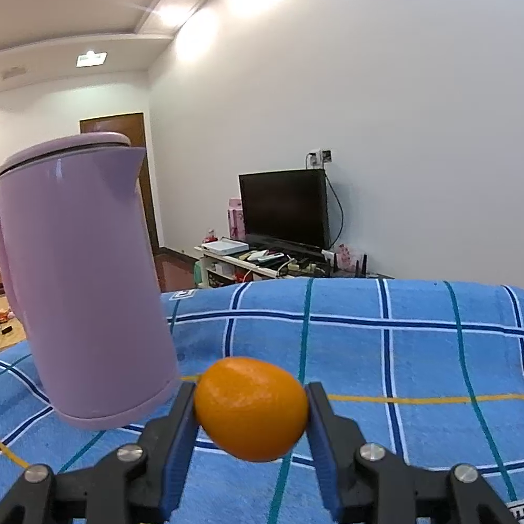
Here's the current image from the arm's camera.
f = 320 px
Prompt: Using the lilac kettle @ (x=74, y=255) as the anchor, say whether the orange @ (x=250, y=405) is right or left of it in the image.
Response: Right.

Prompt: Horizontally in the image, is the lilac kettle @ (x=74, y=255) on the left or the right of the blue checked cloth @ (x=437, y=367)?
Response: Left.

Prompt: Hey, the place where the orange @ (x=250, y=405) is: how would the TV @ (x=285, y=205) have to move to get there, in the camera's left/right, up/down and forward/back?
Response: Left: 204 mm; down: 655 mm; back: 1756 mm.

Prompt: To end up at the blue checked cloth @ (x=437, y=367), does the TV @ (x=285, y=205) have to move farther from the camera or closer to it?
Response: Closer.

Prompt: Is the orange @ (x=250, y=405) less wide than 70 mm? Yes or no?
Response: Yes.

